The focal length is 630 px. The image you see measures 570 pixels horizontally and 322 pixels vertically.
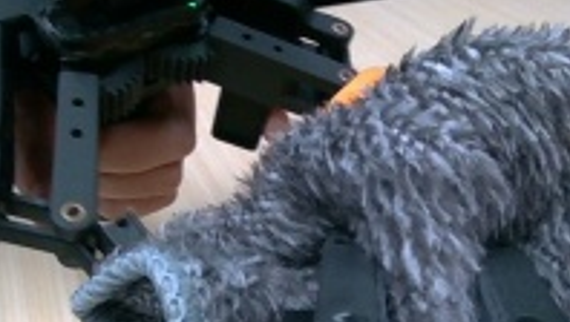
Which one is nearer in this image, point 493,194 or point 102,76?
point 493,194

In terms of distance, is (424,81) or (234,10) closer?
(424,81)

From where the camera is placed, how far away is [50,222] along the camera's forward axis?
160 mm

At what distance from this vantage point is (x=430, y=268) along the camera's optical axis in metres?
0.079

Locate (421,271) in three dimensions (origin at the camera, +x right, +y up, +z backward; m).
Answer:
(0.018, -0.014, -0.079)

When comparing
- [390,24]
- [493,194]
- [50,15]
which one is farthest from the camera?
[390,24]

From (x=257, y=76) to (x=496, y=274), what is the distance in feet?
0.461

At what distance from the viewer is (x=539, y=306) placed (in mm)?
72

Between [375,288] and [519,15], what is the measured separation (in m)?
0.565

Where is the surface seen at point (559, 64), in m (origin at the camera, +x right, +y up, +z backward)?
(0.041, 0.015, -0.092)

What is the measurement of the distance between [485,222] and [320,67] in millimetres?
133

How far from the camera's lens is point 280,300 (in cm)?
8.8

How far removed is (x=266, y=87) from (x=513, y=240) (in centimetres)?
13.2

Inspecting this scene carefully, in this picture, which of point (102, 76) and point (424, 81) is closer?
point (424, 81)

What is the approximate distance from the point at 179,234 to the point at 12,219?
0.262ft

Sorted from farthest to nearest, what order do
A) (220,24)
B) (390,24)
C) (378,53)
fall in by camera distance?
(390,24)
(378,53)
(220,24)

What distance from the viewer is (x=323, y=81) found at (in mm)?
208

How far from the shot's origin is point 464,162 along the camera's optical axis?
0.278 feet

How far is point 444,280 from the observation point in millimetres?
79

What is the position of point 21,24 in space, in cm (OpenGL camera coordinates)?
(-7.3, 3.8, -19.0)

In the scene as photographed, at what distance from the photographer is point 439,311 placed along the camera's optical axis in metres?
0.076

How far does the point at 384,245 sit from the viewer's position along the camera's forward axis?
8.3 centimetres
